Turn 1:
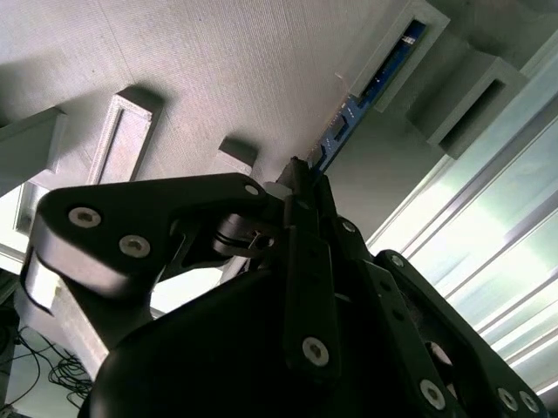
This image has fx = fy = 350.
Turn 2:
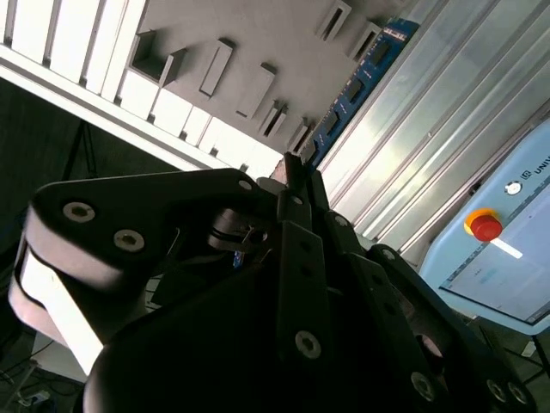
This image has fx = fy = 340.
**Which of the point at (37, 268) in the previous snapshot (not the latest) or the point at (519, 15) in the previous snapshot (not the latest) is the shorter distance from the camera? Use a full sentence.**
The point at (37, 268) in the previous snapshot (not the latest) and the point at (519, 15) in the previous snapshot (not the latest) differ in depth, and the closer of them is the point at (37, 268) in the previous snapshot (not the latest).

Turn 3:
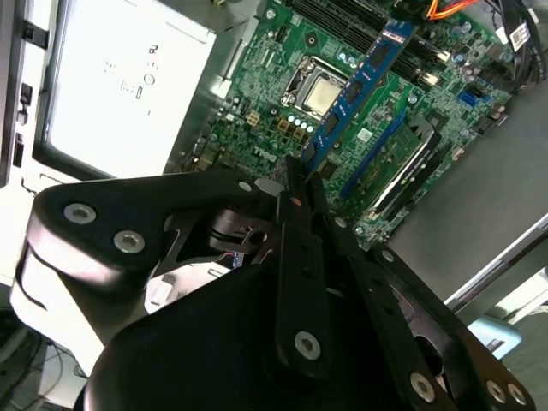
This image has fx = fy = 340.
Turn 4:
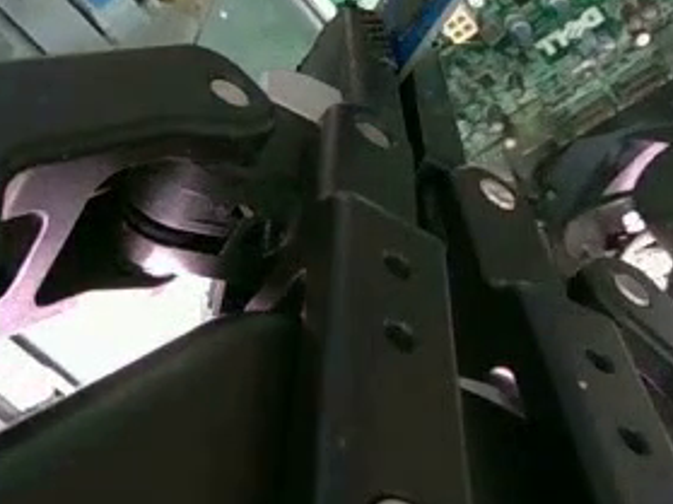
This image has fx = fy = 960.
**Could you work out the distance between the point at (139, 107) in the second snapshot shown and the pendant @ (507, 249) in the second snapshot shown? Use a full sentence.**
From the point at (139, 107) in the second snapshot shown to the pendant @ (507, 249) in the second snapshot shown it is 0.463 meters.

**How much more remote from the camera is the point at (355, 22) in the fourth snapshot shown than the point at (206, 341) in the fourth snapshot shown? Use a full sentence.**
The extra depth of the point at (355, 22) in the fourth snapshot shown over the point at (206, 341) in the fourth snapshot shown is 0.070 meters.

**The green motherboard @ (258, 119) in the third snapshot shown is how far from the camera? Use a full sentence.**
The depth of the green motherboard @ (258, 119) in the third snapshot shown is 0.348 meters.

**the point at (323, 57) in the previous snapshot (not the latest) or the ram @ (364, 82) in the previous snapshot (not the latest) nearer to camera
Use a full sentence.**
Between the point at (323, 57) in the previous snapshot (not the latest) and the ram @ (364, 82) in the previous snapshot (not the latest), the one closer to the camera is the ram @ (364, 82) in the previous snapshot (not the latest).

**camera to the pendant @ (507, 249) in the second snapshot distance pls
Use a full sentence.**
From the look of it, the pendant @ (507, 249) in the second snapshot is 0.408 meters from the camera.

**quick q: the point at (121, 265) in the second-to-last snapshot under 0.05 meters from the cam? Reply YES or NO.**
NO

